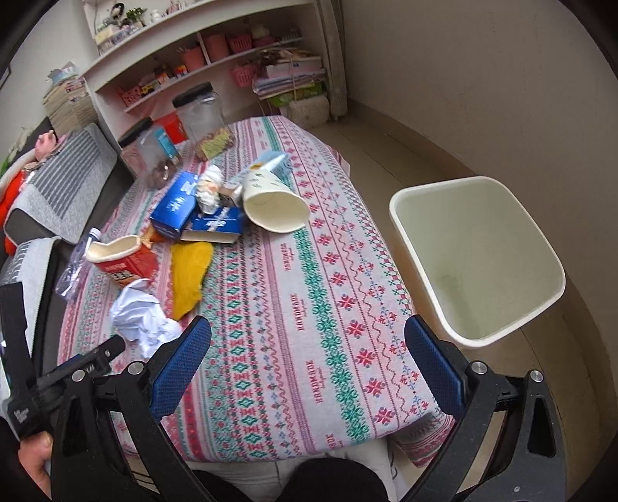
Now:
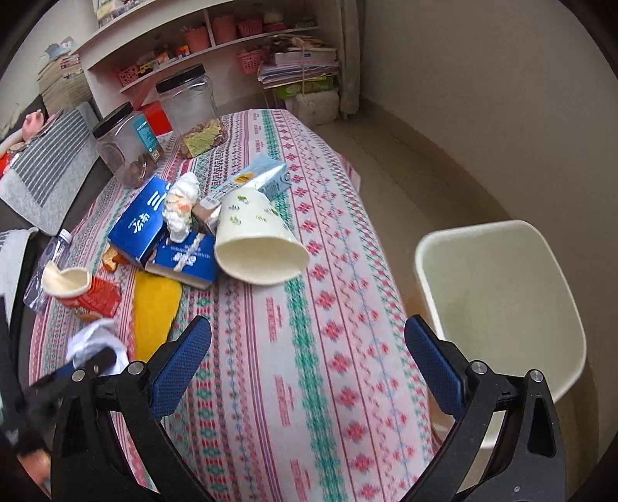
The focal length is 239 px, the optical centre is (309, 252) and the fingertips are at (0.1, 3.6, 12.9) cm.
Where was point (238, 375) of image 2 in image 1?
[262, 298]
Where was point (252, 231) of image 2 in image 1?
[269, 189]
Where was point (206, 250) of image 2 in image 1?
[233, 216]
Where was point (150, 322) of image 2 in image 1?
[186, 276]
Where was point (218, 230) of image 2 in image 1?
[244, 193]
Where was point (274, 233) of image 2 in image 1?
[285, 190]
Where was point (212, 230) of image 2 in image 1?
[236, 201]
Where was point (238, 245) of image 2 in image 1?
[260, 199]
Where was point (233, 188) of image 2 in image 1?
[248, 173]
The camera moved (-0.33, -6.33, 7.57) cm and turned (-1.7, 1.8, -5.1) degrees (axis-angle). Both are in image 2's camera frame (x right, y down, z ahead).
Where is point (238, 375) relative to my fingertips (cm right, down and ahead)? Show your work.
Same point in image 1: (262, 298)
Lens distortion: too large to triangulate
Estimated depth: about 17.0 cm
Right of the camera: about -5.8 cm
Down from the camera: about 10.0 cm
From the fingertips = (right, down, depth) - fingertips = (-5.8, 10.0, 17.0) - (0.1, 3.6, 12.9) = (-5.9, 6.4, 4.1) cm
Between the fingers? no
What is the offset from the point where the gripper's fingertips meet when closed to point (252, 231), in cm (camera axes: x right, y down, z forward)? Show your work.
Same point in image 1: (269, 189)
Lens distortion: small
With the camera's turn undone = (269, 189) rotated by (1.7, -1.8, 5.1) degrees = (267, 177)
Shift in y = 177 - 231 = -54 px
Pixels from centre = 177 - 252 = -75 px
Depth = (focal length * move down - pixels from centre * move ahead) / shift = (239 * (-6.33) - (-75) * 7.57) / (-54) = (-1512.87 - (-567.75)) / (-54) = -945.12 / (-54) = 17.5 cm
Right of the camera: about -4.3 cm
Down from the camera: about -1.6 cm
From the fingertips = (right, down, depth) - fingertips = (-4.3, -1.6, 17.5) - (0.1, 3.6, 12.9) = (-4.4, -5.2, 4.6) cm
Between the fingers? no
